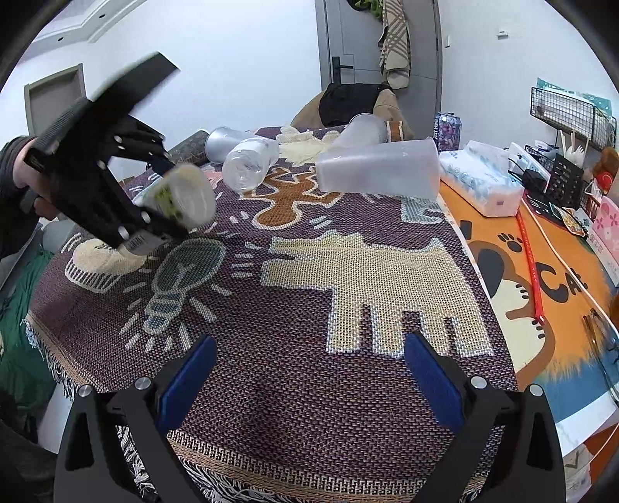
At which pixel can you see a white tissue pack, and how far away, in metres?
(483, 181), 0.250 metres

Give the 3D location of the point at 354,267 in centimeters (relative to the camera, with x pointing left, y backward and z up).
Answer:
(-4.0, -20.4, -0.2)

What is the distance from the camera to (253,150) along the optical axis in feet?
1.03

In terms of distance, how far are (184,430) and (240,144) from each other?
384 millimetres

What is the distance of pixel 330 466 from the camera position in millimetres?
95

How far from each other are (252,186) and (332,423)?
0.32 metres

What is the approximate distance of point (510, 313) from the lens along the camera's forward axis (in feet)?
0.51

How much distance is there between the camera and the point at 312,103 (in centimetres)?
96.2

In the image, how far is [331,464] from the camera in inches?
3.76

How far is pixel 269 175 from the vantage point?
0.38 metres

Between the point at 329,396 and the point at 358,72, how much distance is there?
186.8 centimetres

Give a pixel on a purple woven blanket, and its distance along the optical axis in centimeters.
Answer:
(293, 387), 13.3 centimeters

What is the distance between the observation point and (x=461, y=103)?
0.98 metres

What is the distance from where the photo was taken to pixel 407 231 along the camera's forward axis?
0.24 meters

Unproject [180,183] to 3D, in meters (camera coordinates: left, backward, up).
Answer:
(0.109, -0.172, 0.069)

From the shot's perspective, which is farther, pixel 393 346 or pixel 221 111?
pixel 221 111

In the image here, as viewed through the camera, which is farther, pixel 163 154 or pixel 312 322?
pixel 163 154

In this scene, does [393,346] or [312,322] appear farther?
[312,322]

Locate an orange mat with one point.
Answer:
[557, 293]

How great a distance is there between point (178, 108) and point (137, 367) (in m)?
2.27
